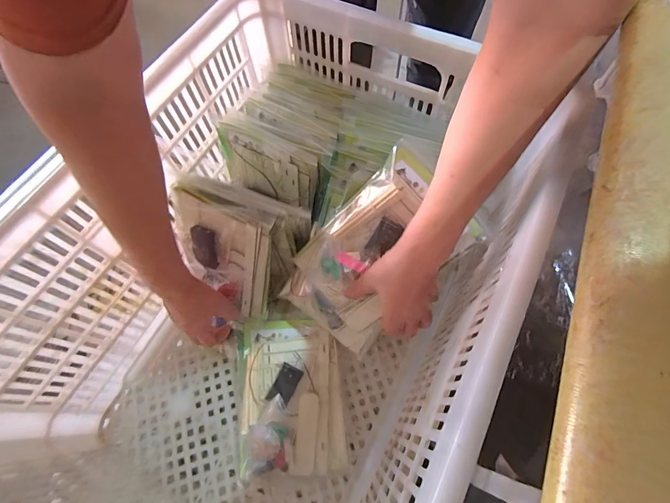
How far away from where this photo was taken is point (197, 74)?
410 mm

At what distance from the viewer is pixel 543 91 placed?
0.887 ft

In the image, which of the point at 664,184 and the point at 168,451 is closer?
the point at 664,184

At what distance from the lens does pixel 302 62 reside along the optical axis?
491 mm

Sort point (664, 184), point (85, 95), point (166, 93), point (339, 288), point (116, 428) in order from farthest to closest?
point (116, 428), point (339, 288), point (166, 93), point (85, 95), point (664, 184)

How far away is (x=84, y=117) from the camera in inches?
10.21

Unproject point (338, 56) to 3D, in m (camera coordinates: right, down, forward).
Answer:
(0.005, -0.251, 0.455)

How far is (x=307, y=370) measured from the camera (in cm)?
51.6

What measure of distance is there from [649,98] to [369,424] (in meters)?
0.47

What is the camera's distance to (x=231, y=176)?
533 millimetres

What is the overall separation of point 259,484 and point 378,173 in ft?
1.45

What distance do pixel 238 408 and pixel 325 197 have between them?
13.01 inches

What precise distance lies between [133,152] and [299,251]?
24.3 centimetres

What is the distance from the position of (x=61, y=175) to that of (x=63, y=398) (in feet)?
0.97

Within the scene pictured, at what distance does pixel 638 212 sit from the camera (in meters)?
0.17

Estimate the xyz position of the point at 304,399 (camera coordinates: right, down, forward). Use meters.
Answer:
(-0.042, 0.207, 0.497)

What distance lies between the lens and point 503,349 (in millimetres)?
248

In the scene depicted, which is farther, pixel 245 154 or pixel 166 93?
pixel 245 154

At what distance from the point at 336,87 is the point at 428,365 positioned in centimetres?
38.9

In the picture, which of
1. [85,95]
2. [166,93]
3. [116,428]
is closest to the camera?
[85,95]

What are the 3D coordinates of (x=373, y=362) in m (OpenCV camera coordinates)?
(0.060, 0.172, 0.549)

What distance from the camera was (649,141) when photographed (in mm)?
190

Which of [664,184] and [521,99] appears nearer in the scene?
[664,184]
